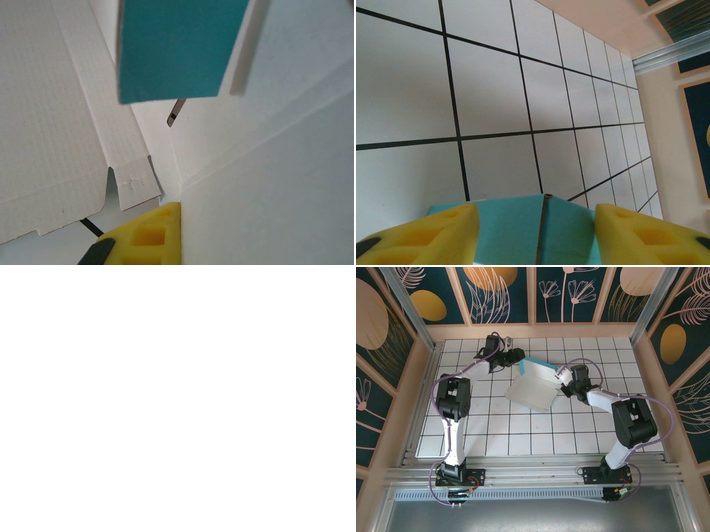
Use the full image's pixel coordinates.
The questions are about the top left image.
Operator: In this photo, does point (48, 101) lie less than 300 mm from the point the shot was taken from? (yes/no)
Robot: yes
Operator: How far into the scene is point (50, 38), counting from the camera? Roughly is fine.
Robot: ~171 mm
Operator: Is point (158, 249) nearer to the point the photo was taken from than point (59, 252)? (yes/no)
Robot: yes
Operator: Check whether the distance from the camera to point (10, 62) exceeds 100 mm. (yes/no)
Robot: yes
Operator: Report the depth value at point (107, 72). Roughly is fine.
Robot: ~170 mm
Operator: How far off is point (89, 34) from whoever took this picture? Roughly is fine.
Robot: ~177 mm
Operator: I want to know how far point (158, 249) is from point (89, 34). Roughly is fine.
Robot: ~176 mm
